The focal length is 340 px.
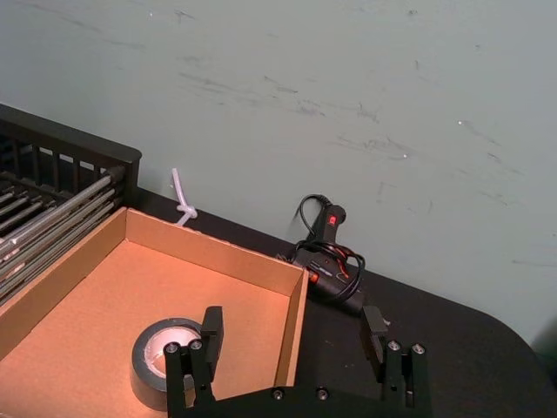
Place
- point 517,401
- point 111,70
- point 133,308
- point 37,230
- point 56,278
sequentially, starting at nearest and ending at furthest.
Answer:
point 37,230 → point 56,278 → point 133,308 → point 517,401 → point 111,70

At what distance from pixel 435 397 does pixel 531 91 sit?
299 millimetres

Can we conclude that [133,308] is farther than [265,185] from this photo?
No

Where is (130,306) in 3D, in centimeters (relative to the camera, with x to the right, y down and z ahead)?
(-13.1, 8.0, 29.6)

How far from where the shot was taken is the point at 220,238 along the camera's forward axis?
41.4 cm

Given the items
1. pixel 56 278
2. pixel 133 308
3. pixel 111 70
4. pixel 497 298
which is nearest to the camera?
pixel 56 278

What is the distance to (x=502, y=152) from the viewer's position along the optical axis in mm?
353

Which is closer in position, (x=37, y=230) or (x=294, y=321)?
(x=37, y=230)

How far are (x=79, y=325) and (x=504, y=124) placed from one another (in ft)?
1.41

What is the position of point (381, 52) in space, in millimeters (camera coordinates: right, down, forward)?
(99, -158, 333)

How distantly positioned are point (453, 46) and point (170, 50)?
0.958 ft

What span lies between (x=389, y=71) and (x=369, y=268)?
241 millimetres

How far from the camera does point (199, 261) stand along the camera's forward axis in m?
0.36

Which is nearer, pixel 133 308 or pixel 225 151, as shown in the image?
pixel 133 308

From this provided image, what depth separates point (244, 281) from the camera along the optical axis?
362 mm

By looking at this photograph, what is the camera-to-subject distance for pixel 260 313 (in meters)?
0.33

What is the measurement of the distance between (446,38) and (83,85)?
0.41 metres

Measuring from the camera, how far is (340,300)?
34.9 centimetres

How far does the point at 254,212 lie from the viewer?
1.468ft

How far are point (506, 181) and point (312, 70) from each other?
23.9 cm

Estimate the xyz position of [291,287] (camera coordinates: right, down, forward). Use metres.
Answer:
(0.011, 0.076, 0.356)

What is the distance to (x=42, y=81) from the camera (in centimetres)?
43.0

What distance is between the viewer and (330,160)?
0.40m
